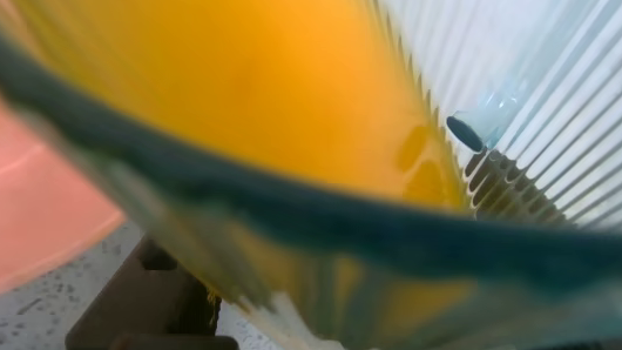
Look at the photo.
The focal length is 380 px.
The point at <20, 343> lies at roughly 13 centimeters from the camera.
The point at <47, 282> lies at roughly 14 centimeters from the camera.
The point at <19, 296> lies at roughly 14 centimeters from the camera.
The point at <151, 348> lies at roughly 6 centimeters from the camera.
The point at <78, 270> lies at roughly 15 centimeters from the camera.
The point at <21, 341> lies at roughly 13 centimeters from the camera.
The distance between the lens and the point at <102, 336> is 7 centimeters.
